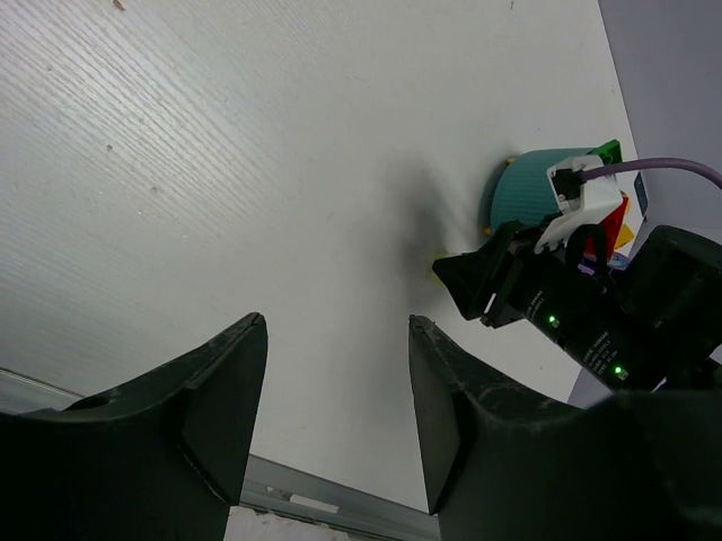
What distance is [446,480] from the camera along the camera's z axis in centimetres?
8.7

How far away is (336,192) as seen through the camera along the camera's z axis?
375 millimetres

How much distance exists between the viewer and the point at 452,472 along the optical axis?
0.082m

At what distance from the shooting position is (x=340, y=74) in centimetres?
35.5

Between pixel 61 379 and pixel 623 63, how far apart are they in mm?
801

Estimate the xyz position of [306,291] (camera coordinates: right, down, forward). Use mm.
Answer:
(-39, 14, 374)

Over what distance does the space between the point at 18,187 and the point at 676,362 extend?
41.0 centimetres

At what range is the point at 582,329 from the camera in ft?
1.082

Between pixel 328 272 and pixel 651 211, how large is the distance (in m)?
0.828

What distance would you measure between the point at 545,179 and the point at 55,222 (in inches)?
16.72

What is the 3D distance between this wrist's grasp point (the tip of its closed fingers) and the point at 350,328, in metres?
0.268

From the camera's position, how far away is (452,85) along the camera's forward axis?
442mm

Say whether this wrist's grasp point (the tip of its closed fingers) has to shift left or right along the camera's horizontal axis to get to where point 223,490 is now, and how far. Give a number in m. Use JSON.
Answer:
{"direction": "left", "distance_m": 0.024}

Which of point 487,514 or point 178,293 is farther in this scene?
point 178,293

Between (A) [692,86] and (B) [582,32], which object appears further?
(A) [692,86]

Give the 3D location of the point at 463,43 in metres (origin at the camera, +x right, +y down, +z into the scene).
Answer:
(0.111, -0.232, 0.440)

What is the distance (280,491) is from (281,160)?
29.3 cm

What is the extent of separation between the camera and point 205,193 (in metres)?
0.303

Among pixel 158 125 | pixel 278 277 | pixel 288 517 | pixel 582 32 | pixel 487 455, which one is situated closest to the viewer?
pixel 487 455

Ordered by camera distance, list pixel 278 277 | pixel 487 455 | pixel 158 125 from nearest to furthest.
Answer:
pixel 487 455 → pixel 158 125 → pixel 278 277

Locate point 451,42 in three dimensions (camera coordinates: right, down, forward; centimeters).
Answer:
(9.7, -22.8, 43.0)

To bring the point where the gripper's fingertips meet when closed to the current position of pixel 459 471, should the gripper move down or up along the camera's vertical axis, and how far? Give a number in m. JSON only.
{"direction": "down", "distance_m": 0.018}

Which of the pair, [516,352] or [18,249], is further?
[516,352]

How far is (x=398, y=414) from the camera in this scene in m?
0.486

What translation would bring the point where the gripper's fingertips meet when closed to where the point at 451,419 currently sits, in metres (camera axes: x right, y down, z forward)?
(0.024, 0.010, -0.068)

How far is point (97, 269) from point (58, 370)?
0.065 m

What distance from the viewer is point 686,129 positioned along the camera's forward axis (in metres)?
0.702
